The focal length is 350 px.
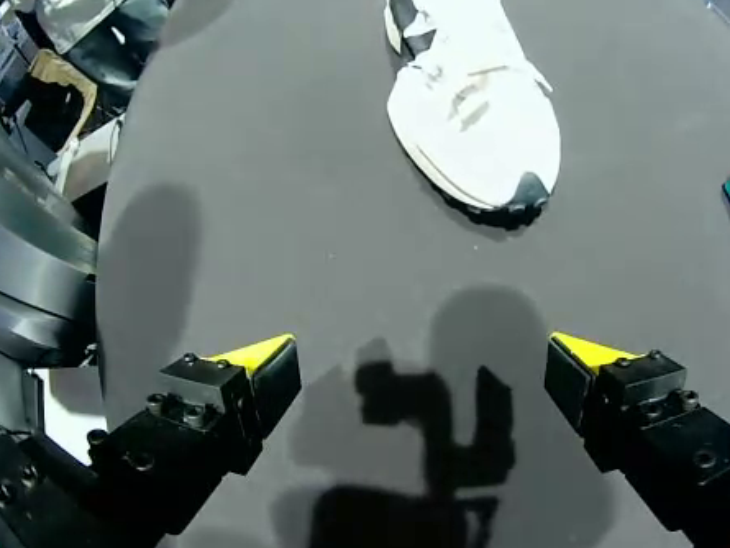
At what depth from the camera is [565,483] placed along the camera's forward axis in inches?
6.69

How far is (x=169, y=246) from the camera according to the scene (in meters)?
0.268

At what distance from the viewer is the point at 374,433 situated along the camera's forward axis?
0.668 ft

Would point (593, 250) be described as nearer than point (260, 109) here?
Yes

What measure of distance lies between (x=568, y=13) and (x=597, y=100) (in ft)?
0.508

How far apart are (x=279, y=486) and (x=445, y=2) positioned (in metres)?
0.350

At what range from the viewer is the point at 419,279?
0.736ft

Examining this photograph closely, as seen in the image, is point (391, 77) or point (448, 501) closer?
point (448, 501)

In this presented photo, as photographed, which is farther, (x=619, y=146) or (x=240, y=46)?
(x=240, y=46)

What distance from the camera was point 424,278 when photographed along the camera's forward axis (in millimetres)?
224

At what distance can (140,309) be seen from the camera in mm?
258

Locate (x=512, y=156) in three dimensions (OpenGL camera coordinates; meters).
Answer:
(0.084, 0.066, -0.177)

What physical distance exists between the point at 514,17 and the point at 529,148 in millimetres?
241

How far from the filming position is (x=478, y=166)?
191 mm

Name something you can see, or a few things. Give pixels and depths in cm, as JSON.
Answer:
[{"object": "white shoe", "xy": [465, 61], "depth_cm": 17.7}]

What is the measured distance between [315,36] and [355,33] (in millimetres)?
45

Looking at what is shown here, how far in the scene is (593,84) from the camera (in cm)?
23.9

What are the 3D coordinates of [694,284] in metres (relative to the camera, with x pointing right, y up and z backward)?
(0.249, -0.022, -0.179)
